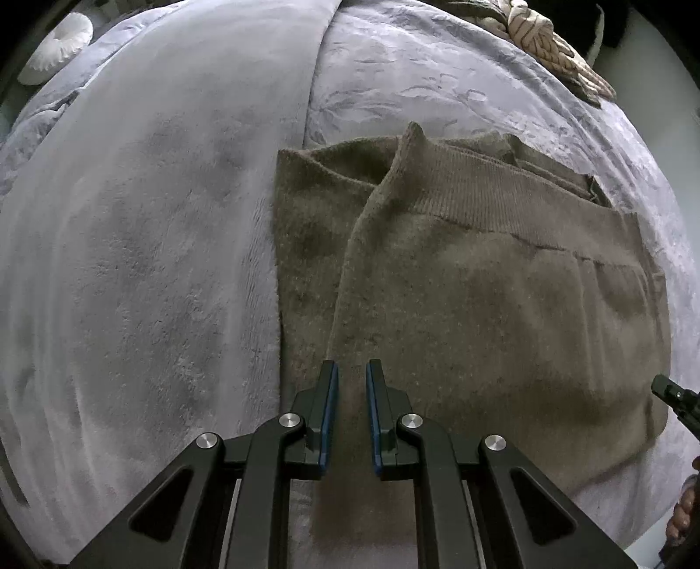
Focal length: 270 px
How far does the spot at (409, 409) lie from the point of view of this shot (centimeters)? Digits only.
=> 8.7
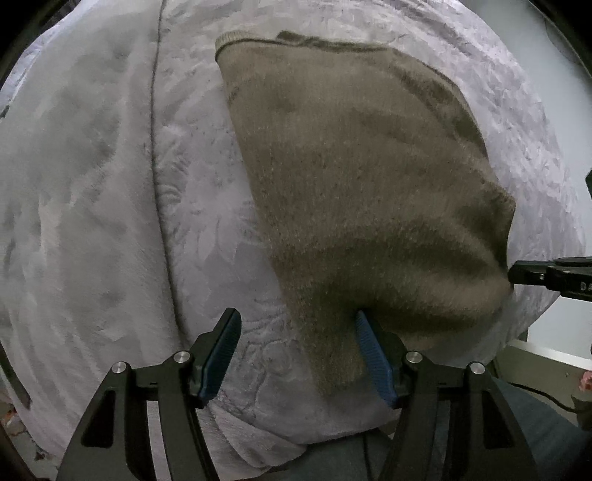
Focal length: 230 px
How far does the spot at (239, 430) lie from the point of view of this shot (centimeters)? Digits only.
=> 12.9
